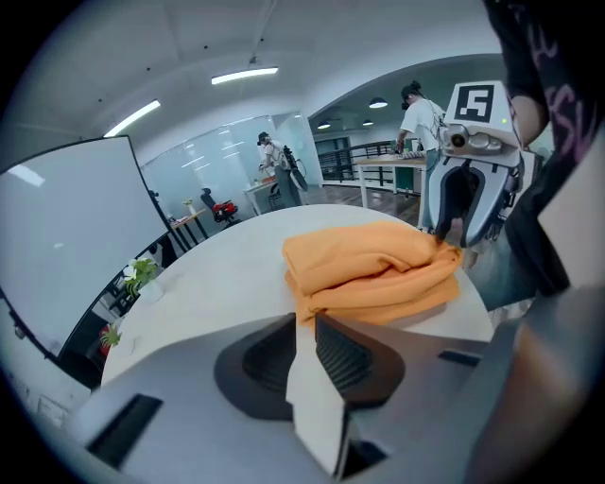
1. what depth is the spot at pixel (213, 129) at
I'd say 2.409 m.
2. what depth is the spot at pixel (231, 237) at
I'd say 0.552 m.
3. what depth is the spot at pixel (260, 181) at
I'd say 2.792 m.
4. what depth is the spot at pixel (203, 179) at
I'd say 2.739 m.
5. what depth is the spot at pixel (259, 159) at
I'd say 3.174 m.
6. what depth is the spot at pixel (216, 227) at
I'd say 3.259 m.
